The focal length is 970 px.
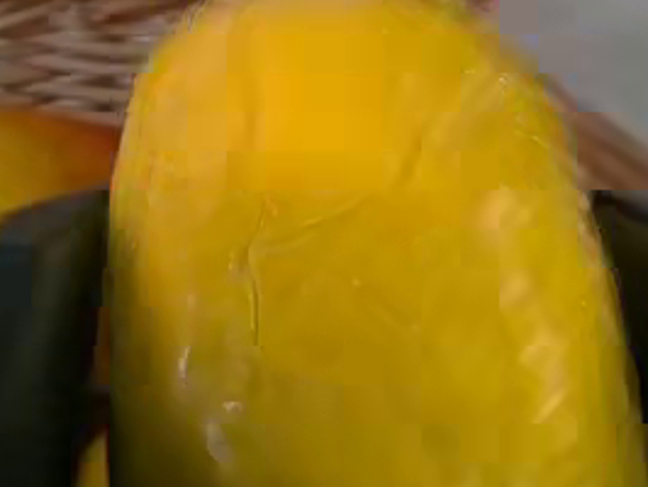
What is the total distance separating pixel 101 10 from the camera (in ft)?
0.660

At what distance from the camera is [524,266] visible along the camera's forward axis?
0.078 meters

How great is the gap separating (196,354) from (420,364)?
0.018 m

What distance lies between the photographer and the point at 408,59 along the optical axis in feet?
0.288

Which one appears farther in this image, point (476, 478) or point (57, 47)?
point (57, 47)

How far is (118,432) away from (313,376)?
0.021 meters

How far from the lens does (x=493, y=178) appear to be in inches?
3.20

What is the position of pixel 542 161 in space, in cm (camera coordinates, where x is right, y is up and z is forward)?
(1.9, 0.7, 8.6)

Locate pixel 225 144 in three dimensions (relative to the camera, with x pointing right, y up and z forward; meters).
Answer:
(-0.009, 0.009, 0.083)

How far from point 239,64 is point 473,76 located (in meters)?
0.022

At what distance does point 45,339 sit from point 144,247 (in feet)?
0.046

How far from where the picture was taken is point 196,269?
0.259ft

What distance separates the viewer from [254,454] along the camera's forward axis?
74 mm

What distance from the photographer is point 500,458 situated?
7.3 centimetres

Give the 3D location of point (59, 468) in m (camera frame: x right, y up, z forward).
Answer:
(-0.021, -0.018, 0.076)

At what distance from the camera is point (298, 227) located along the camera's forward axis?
0.257ft

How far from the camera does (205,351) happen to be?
7.7cm

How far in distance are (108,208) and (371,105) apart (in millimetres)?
28

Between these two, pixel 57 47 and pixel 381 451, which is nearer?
pixel 381 451

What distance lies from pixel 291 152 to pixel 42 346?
26 mm
